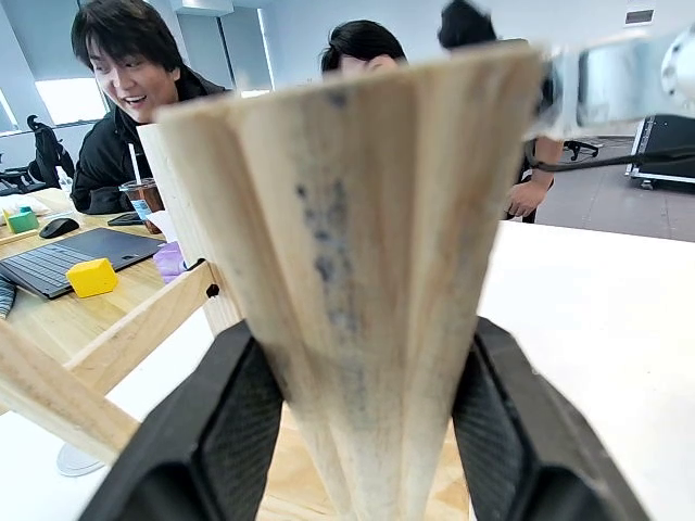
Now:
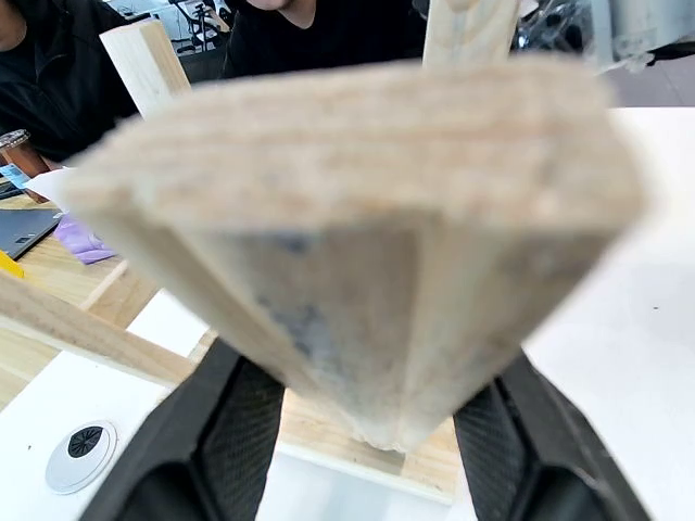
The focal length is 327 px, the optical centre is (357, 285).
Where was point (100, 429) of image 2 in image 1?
hidden
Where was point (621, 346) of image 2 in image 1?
[663, 475]
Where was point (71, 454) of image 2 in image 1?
hidden
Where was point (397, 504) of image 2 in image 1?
out of view
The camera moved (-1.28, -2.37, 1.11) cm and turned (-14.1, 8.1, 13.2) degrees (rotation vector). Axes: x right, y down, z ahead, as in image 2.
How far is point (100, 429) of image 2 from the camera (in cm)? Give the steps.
In image 1: hidden, so can't triangulate
Depth ≈ 26.3 cm
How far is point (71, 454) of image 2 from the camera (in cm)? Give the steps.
In image 1: hidden, so can't triangulate
Depth ≈ 25.2 cm
